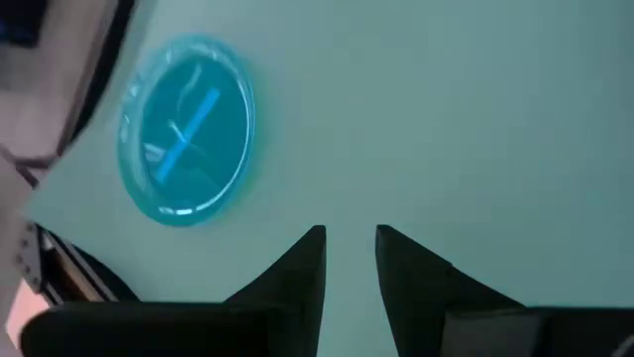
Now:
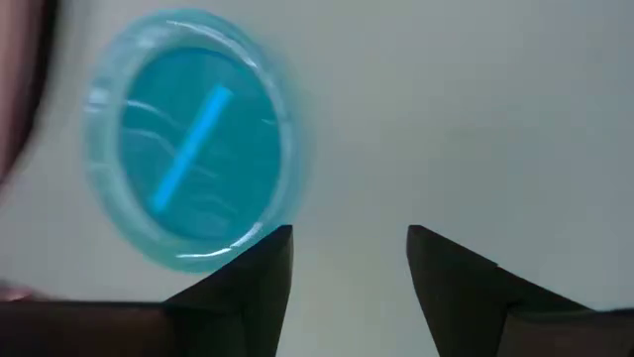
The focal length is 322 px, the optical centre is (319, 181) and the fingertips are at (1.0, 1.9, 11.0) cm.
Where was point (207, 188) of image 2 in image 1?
[194, 163]
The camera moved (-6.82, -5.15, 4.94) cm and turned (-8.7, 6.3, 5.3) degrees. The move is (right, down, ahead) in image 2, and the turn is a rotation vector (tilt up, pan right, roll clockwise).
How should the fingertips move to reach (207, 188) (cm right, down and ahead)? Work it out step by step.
Same point in image 1: (194, 163)
Lens distortion: small
With the camera's turn undone = (194, 163) rotated by (8.7, -6.3, -5.3) degrees = (145, 125)
Parallax in y = 125 - 188 = -63 px
Pixels from centre = 125 - 181 = -56 px
Depth = (focal length * move down - pixels from centre * move ahead) / parallax = (322 * (-5.15) - (-56) * 4.94) / (-63) = (-1658.3 - (-276.64)) / (-63) = -1381.66 / (-63) = 21.9 cm
Right of the camera = (x - centre x) * depth / focal length = (207 - 319) * 21.9 / 322 = -7.6 cm
Down from the camera = (y - centre y) * depth / focal length = (188 - 181) * 21.9 / 322 = 0.5 cm
Offset = (right, down, depth) - fingertips = (-7.6, 0.5, 21.9) - (1.0, 1.9, 11.0) = (-8.6, -1.4, 10.9) cm
Between the fingers? no
